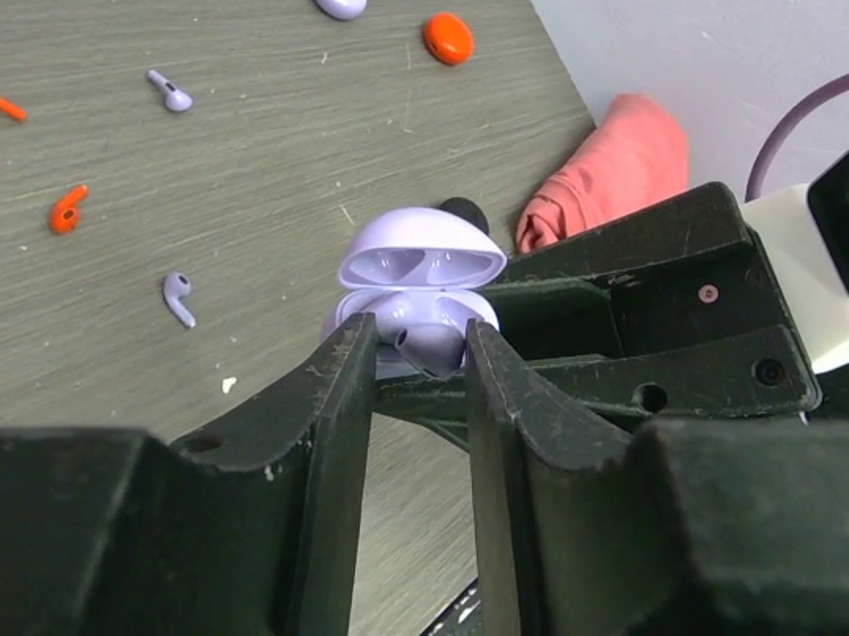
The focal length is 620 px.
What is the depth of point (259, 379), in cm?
37.5
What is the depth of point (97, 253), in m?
0.34
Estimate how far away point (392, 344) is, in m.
0.16
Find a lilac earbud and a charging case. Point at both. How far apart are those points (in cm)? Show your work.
Lilac earbud: at (433, 347), depth ≈ 15.6 cm
Charging case: at (422, 253), depth ≈ 15.8 cm
Gap across the image ≈ 2.4 cm
Depth gap = 15.8 - 15.6 = 0.2 cm
Distance = sqrt(gap across the image^2 + depth gap^2) = sqrt(2.4^2 + 0.2^2) = 2.4 cm
